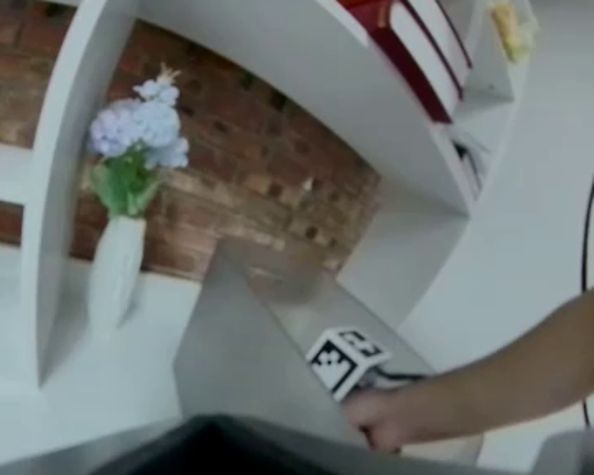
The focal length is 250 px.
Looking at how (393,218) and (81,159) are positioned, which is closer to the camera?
(81,159)

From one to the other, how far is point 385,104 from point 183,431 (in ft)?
1.386

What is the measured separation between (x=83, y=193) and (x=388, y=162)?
63.9 cm

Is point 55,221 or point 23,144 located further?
point 23,144

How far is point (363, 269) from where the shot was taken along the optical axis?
731 mm

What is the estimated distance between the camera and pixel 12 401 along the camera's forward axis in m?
0.115

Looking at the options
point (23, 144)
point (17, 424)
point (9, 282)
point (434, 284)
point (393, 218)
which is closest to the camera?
point (17, 424)

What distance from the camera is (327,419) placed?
0.126 metres

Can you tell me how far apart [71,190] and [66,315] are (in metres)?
0.228

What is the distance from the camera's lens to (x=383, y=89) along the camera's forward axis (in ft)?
1.059

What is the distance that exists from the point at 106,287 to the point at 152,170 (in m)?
0.185

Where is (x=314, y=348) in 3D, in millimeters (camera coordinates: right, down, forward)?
(26, 130, 283)

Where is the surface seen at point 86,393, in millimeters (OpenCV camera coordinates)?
(-261, 197, 198)

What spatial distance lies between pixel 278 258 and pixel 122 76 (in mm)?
424

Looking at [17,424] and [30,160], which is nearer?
[17,424]

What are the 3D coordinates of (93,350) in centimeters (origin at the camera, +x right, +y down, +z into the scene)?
(-30.2, 16.5, 26.2)

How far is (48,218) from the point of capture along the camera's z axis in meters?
0.147

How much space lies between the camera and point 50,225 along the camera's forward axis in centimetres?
15.7

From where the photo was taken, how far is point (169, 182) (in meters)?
0.460

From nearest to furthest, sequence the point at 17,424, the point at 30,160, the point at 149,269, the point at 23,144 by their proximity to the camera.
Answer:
1. the point at 17,424
2. the point at 30,160
3. the point at 23,144
4. the point at 149,269

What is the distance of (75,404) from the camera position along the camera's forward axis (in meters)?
0.173

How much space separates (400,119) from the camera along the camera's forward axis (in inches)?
14.84

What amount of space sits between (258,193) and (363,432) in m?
0.507
